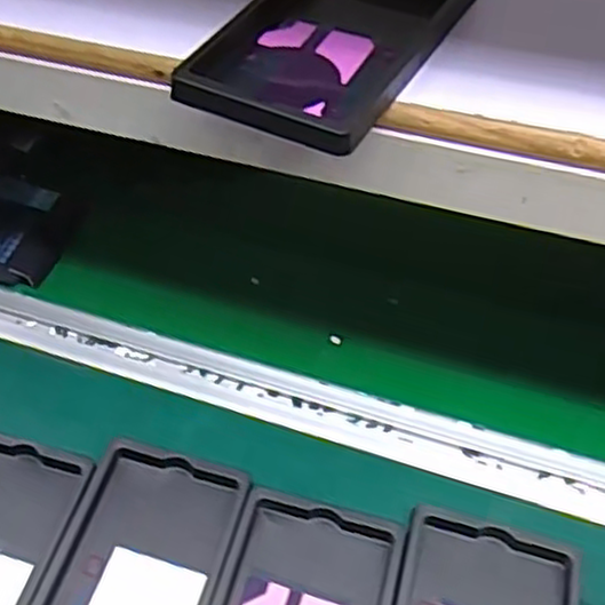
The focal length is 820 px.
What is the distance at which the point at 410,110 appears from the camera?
387 millimetres

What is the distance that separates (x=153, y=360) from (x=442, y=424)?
20.0 cm

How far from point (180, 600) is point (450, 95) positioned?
303 mm

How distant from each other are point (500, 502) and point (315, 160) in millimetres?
252

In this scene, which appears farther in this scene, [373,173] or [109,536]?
[109,536]

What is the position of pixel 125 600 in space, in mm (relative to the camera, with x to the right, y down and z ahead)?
(-98, 165, 452)

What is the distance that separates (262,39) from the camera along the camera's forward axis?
414mm

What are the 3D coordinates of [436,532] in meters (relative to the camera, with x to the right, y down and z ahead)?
(0.075, 0.130, 0.478)

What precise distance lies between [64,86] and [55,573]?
274mm

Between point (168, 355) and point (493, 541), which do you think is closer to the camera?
point (493, 541)

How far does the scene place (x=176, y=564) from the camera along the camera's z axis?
0.46 m

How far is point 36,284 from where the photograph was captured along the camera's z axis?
1.976ft

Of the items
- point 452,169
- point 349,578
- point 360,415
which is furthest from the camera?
point 360,415

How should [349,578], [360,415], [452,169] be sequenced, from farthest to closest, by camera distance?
[360,415], [349,578], [452,169]

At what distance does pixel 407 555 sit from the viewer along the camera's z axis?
1.533 ft

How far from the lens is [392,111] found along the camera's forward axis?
38.5 centimetres

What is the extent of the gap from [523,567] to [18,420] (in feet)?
1.14

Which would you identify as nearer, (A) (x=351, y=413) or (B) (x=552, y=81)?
(B) (x=552, y=81)

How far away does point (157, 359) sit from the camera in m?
0.57

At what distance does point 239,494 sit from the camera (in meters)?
0.49

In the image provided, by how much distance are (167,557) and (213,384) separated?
0.423 ft

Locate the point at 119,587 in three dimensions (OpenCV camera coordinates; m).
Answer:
(-0.103, 0.159, 0.458)

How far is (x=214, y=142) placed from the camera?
1.416ft
